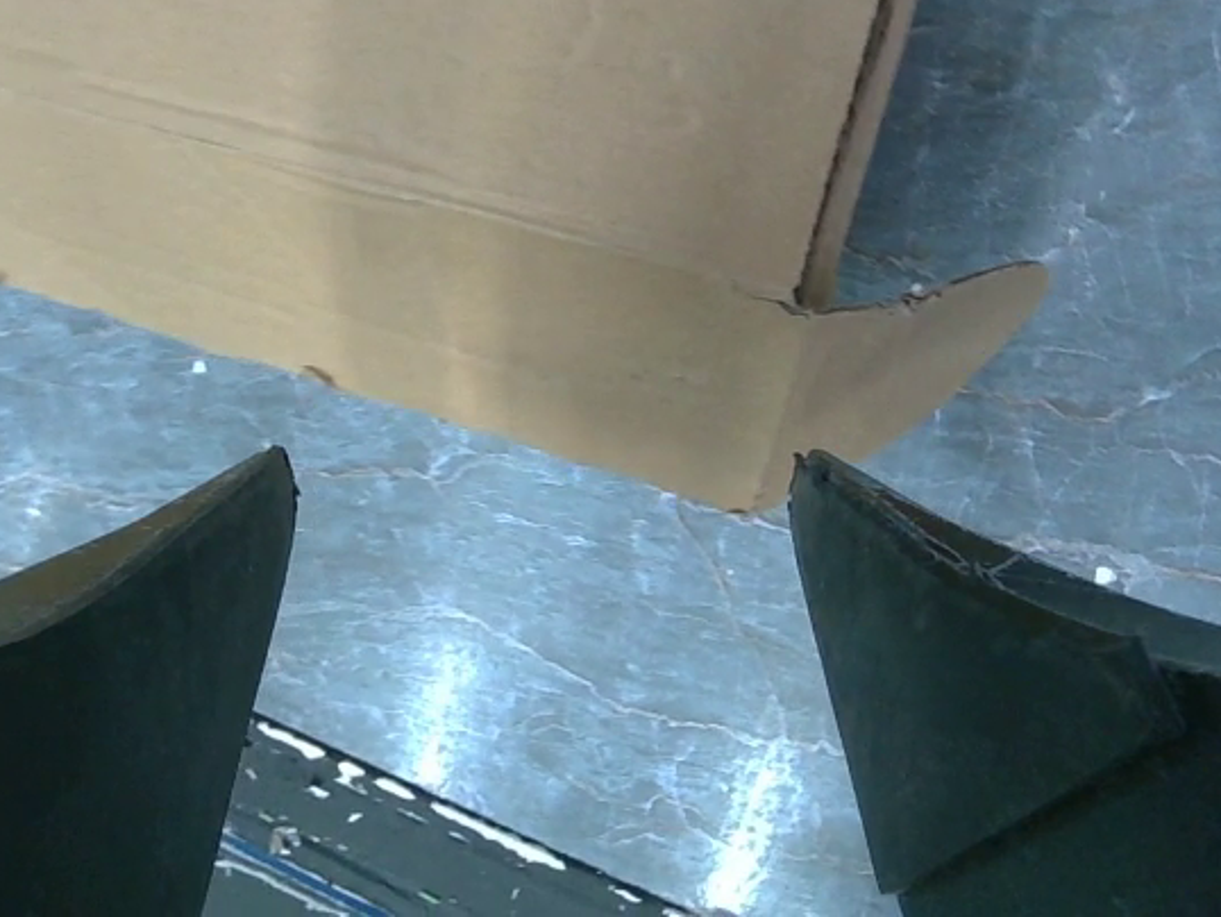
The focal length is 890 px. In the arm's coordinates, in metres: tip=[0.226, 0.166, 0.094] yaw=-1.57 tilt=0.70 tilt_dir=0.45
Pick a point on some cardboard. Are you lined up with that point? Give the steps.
Cardboard: pixel (466, 123)
Going straight down, the gripper lands at: (580, 432)
Gap right in the picture ≈ -0.016 m
Gap up in the picture ≈ 0.057 m
Picture right, in the arm's axes = (cos(yaw), sin(yaw)) = (cos(-1.57), sin(-1.57)) = (0.001, -1.000)
Picture up, in the arm's axes = (-sin(yaw), cos(yaw)) = (1.000, 0.001)
Move = gap right * picture right + gap up * picture up = -0.016 * (0.001, -1.000) + 0.057 * (1.000, 0.001) = (0.057, 0.016) m
New position = tip + move = (0.226, 0.166) + (0.057, 0.016) = (0.283, 0.182) m
Distance to move = sqrt(0.057^2 + 0.016^2) = 0.059 m
Lined up (within 0.02 m)? 0.059 >= 0.02, so no
